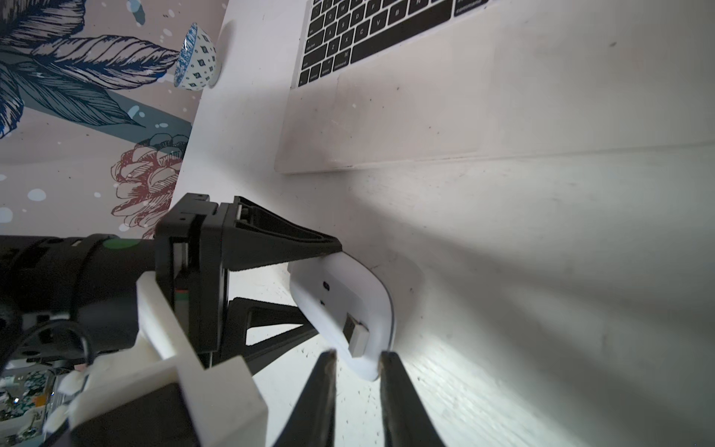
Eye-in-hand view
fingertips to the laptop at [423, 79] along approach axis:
13.9 cm.
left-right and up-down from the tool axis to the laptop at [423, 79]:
4.5 cm to the right, 9.2 cm up.
